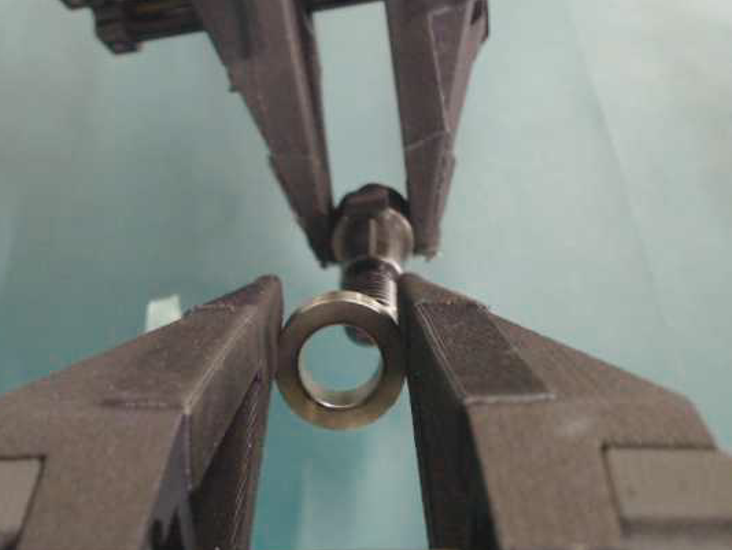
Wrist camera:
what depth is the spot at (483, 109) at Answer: 38.2cm
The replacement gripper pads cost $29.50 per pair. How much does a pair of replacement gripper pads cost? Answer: A pair of replacement gripper pads costs $29.50.
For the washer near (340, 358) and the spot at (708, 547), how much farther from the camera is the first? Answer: 23.0cm
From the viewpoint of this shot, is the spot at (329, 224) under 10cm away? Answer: no
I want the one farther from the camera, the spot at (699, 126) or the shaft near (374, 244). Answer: the spot at (699, 126)
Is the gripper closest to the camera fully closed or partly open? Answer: Partly open, around an object
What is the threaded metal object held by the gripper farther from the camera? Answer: A bolt
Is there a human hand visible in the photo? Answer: No, there is no human hand in view.
